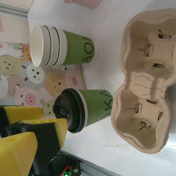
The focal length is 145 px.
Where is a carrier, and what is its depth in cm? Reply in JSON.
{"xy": [150, 77], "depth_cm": 21.0}
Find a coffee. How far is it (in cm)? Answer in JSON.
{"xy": [88, 108], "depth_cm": 26.7}
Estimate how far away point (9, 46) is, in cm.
32.4
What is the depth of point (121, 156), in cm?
34.2
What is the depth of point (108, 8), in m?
0.332
